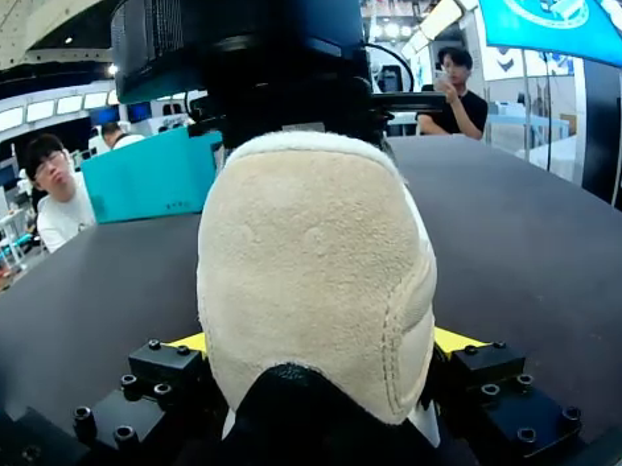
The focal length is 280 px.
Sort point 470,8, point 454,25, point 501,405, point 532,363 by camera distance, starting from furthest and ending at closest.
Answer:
point 454,25 → point 470,8 → point 532,363 → point 501,405

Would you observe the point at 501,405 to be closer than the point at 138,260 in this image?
Yes

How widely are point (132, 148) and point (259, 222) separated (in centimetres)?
45.1

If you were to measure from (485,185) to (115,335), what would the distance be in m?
0.49

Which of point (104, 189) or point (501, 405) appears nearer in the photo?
point (501, 405)

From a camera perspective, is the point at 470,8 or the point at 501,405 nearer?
the point at 501,405

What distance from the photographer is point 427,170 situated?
0.47 meters

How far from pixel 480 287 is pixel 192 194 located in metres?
0.41

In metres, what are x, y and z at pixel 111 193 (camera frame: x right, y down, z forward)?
(-0.389, -0.072, 0.438)

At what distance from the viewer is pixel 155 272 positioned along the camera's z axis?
0.871ft

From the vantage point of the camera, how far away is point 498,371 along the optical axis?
67 millimetres

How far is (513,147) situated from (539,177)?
3.49 meters

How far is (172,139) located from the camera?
374mm

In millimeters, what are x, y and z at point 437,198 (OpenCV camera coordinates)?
(167, -45, 341)

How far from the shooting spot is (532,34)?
2.451ft

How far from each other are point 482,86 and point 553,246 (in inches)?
210.07

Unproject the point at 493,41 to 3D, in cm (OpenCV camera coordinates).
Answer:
(86.7, -92.3, 89.3)

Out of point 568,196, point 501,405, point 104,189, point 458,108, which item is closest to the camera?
point 501,405

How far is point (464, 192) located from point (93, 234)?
2.133 ft

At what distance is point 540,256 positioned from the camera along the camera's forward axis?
0.605 ft

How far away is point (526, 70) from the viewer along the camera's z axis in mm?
932

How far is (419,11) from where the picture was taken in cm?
422.8

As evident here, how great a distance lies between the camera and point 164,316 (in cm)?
19.9
